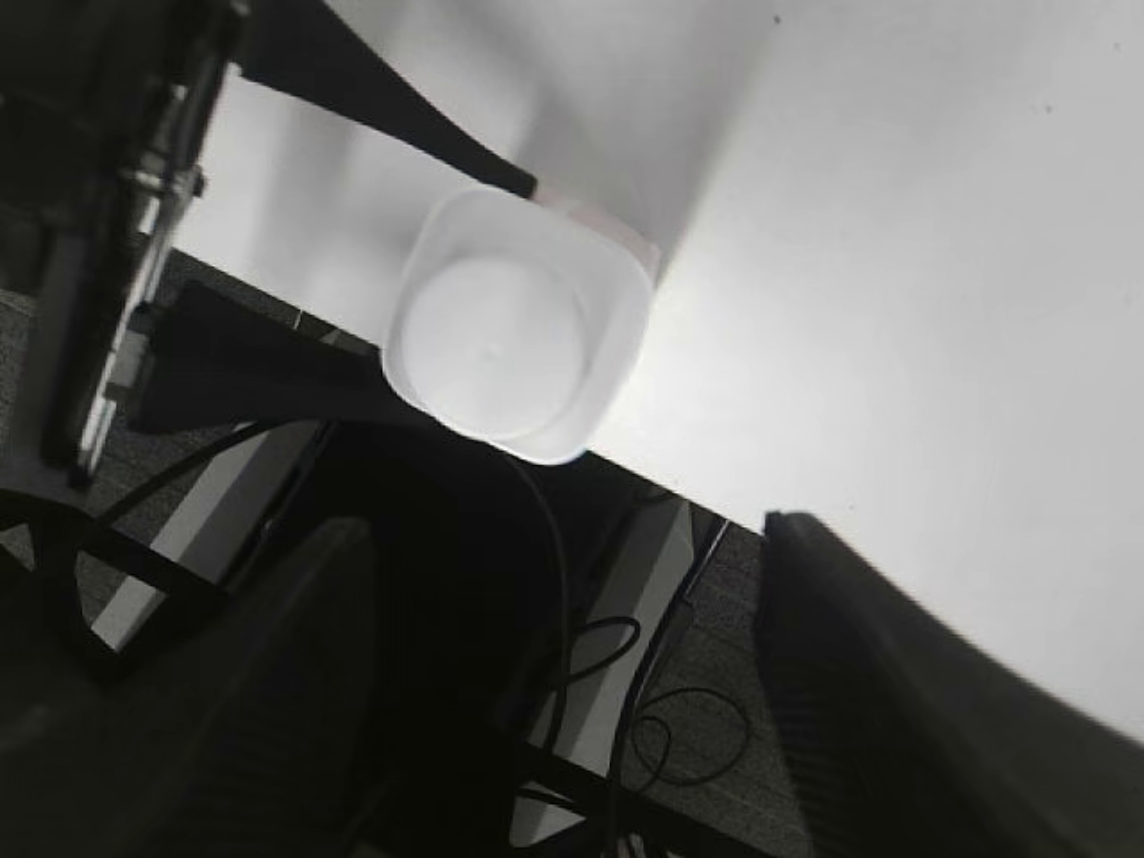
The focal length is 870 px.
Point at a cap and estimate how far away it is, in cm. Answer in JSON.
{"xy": [492, 351], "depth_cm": 18.5}
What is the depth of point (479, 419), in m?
0.188
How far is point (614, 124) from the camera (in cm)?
28.6
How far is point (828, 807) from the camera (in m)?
0.096
